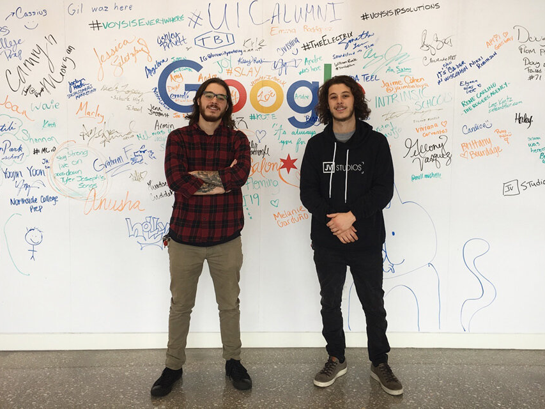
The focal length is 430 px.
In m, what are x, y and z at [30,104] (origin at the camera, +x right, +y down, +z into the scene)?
(-1.55, -0.64, 2.78)

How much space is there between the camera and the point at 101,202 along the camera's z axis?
283 centimetres

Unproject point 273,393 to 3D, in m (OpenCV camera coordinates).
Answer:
(0.01, 1.03, 2.33)

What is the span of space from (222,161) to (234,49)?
83 centimetres

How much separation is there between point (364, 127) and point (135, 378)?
6.41ft

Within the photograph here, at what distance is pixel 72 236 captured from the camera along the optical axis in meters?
2.85

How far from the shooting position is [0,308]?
2.87 metres

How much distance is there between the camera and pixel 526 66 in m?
2.72

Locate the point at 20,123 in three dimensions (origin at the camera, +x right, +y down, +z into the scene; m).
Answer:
(-1.62, -0.52, 2.79)

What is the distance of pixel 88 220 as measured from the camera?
2.84 m

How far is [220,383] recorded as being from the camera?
243 centimetres

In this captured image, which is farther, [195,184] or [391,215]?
[391,215]

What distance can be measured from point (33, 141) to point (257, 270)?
5.50 ft

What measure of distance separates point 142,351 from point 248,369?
76 centimetres

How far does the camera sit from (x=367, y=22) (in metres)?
2.72

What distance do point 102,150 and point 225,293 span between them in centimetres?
126

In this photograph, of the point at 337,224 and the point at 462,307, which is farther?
the point at 462,307

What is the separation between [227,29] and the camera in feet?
8.97

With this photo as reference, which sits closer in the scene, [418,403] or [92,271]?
[418,403]

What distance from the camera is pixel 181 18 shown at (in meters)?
2.73

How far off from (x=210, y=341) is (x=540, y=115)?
2.65 metres
